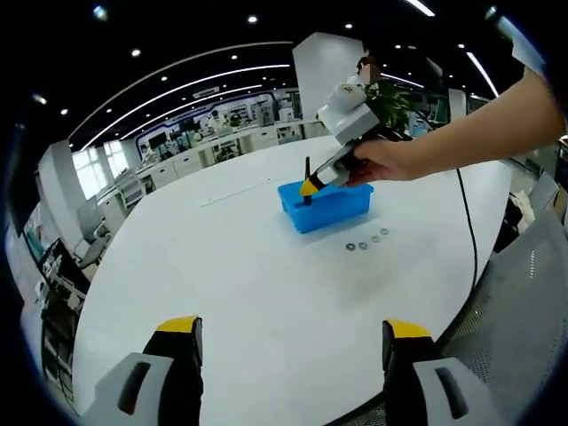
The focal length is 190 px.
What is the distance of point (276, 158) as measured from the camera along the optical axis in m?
0.80

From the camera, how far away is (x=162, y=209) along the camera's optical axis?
57.2 centimetres

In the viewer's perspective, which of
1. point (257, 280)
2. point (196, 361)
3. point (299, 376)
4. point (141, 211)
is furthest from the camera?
point (141, 211)

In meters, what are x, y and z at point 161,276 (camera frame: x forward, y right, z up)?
(0.295, -0.265, -0.094)

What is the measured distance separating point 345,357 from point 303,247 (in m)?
0.19

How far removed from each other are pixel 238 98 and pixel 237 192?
5.36 meters

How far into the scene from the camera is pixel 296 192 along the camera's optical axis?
0.40m

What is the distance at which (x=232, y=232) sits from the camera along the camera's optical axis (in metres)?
0.38

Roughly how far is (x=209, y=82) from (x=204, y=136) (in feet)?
5.28

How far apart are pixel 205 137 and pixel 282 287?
555.2 cm

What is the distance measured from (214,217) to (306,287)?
316mm

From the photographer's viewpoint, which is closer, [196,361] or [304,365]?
[196,361]

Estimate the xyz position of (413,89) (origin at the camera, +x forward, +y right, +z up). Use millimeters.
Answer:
(3117, 3118, 3680)

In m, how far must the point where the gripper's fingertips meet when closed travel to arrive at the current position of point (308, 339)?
0.09

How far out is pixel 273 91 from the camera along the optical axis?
4.36 meters

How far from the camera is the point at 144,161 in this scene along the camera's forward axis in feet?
11.16

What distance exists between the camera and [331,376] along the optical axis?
0.468ft

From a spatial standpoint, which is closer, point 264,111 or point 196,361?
point 196,361

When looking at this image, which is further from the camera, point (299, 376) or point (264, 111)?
point (264, 111)

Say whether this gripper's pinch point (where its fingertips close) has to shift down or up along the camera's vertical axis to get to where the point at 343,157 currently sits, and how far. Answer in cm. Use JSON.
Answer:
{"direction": "up", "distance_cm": 15.5}

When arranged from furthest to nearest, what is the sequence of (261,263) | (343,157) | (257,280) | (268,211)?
(268,211)
(261,263)
(257,280)
(343,157)

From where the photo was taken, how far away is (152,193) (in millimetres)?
824

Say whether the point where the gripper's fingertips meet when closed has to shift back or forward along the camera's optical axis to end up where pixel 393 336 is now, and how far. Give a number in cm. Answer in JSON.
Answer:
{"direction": "back", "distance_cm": 4.0}

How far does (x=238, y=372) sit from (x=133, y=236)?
58.1cm

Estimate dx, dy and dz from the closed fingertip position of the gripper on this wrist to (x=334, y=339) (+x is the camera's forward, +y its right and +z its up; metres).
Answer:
(0.062, 0.040, -0.063)

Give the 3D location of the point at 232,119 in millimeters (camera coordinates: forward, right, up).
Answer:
(4515, -1798, 3169)

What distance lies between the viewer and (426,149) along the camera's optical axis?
0.553 ft
